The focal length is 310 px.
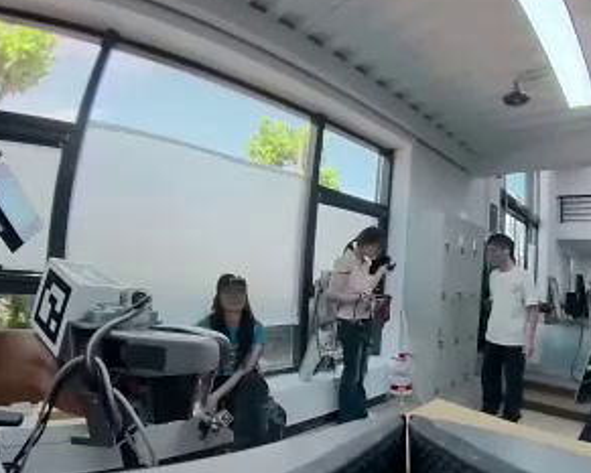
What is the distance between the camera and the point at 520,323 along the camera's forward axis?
175.9 centimetres

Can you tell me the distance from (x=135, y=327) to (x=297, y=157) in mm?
2468

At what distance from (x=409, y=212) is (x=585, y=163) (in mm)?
2024

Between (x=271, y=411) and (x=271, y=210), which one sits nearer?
(x=271, y=411)

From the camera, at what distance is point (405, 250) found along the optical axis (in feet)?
9.267

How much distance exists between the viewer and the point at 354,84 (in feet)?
7.890

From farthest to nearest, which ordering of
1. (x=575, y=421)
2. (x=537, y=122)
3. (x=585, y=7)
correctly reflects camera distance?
(x=537, y=122)
(x=575, y=421)
(x=585, y=7)

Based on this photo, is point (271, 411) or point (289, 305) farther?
point (289, 305)

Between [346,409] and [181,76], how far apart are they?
265.4 centimetres

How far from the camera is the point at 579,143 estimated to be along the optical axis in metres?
2.208

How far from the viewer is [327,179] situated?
2804mm

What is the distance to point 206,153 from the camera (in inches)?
88.46

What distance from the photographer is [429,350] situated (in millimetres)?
2447

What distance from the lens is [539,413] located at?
1.883m

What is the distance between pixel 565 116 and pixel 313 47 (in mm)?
2349

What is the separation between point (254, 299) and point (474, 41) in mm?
2457

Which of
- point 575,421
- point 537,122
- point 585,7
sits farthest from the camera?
point 537,122

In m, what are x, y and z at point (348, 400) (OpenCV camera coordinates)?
(0.330, 1.218, 2.094)

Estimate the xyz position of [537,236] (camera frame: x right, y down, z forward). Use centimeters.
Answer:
(401.0, -8.1, 411.5)

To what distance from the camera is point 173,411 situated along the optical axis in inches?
10.23

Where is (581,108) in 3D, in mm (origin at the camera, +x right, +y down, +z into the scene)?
(2400, -1263, 1856)

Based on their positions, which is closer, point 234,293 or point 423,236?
point 234,293

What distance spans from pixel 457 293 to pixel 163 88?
9.616 ft
